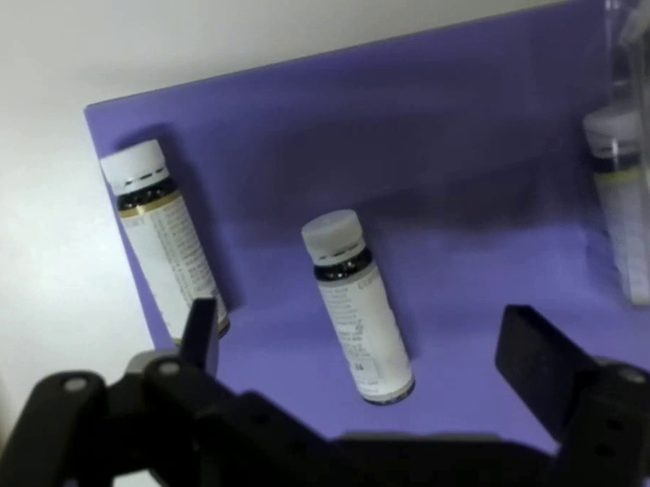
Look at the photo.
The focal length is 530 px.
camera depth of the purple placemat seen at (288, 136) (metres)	0.198
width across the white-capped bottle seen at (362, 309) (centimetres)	2.3
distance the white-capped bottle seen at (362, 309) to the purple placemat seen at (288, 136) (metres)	0.071
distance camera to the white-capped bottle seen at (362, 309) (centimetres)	19.7
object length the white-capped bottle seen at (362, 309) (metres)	0.080
